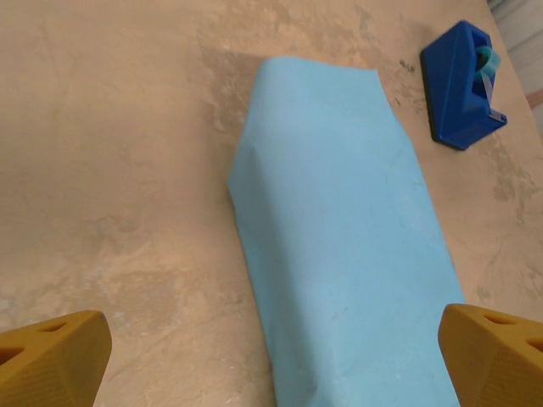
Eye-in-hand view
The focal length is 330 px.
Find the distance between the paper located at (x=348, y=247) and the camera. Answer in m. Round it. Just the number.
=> 0.22
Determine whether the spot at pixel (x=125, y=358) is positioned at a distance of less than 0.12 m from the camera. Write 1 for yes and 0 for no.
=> 0
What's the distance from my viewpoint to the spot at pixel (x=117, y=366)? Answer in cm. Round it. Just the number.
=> 21
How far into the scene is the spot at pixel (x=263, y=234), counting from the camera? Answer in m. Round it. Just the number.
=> 0.23
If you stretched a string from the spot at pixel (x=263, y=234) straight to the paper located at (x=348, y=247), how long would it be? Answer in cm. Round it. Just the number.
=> 6
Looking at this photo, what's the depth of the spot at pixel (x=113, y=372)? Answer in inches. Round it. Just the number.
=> 8
